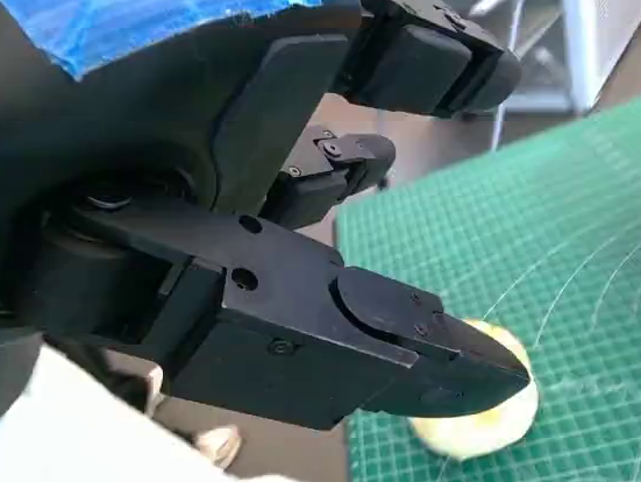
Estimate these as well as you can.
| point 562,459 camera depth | 24 centimetres |
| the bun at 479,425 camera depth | 24 centimetres |
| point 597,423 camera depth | 24 centimetres |
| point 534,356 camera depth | 29 centimetres |
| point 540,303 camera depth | 31 centimetres |
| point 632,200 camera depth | 33 centimetres |
